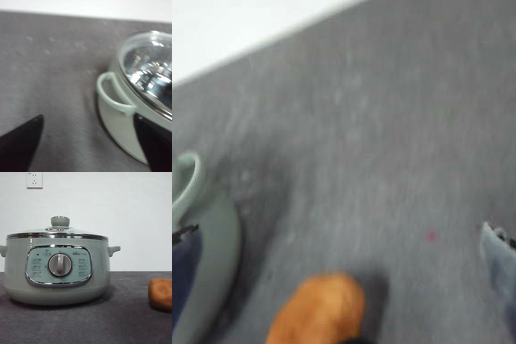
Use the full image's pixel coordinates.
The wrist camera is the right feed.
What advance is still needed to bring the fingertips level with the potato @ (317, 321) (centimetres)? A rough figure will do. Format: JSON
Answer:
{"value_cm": 10}
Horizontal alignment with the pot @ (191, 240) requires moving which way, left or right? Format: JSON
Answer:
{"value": "left"}
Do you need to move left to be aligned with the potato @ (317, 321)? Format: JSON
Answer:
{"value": true}
